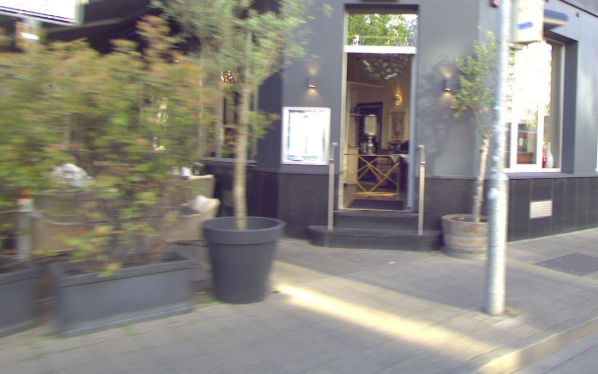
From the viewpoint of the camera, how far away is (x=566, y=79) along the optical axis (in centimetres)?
863

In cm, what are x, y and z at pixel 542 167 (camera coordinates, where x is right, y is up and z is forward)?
(424, 31, 834)

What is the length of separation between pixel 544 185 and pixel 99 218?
6.81 meters

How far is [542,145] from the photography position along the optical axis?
8.32 m

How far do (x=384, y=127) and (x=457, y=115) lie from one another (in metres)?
5.97

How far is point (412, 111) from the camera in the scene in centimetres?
727

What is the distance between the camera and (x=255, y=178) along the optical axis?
8.12 m

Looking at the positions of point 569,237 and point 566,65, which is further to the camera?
point 566,65

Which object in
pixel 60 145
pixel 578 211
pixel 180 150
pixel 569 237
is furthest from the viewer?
pixel 578 211

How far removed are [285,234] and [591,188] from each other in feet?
19.1

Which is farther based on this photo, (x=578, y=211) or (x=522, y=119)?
(x=522, y=119)

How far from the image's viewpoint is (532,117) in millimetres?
9293

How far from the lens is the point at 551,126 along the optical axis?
29.7 ft

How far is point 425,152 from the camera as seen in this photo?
7.00 m

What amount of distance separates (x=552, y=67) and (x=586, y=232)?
302 centimetres

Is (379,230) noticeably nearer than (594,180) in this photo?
Yes

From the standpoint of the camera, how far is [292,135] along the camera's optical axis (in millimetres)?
7359

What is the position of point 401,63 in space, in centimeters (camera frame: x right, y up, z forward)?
(192, 222, 916)

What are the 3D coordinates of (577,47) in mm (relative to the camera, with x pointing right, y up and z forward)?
(5032, 2417, 8456)

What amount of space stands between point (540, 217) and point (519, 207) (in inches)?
28.7

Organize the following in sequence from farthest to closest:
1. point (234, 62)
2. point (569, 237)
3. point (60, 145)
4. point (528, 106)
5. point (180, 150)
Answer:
point (528, 106) → point (569, 237) → point (180, 150) → point (234, 62) → point (60, 145)

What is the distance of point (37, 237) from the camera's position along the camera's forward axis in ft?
13.9

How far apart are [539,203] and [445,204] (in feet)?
7.64
